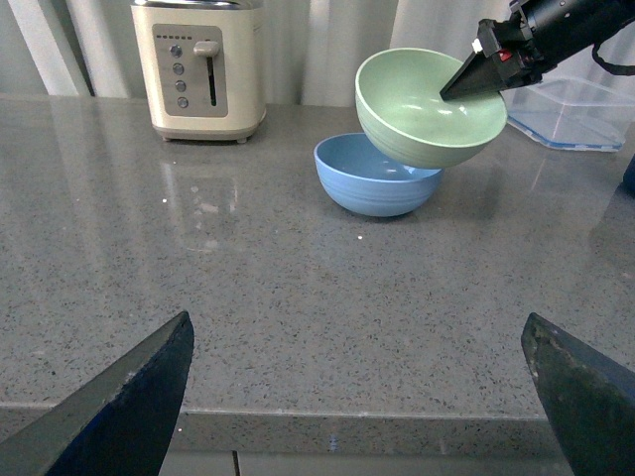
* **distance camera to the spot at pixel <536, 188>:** 50 cm
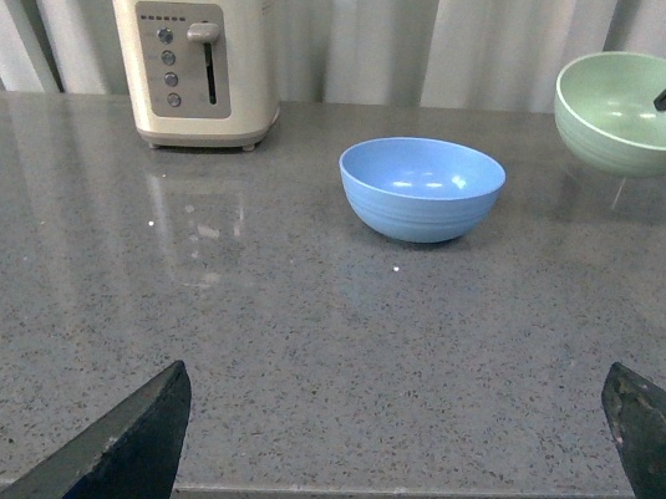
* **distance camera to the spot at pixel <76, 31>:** 77 cm
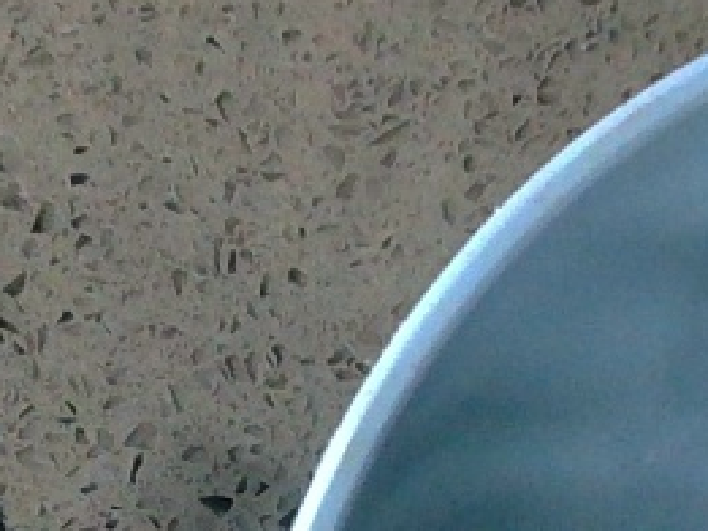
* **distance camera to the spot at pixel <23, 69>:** 13 cm
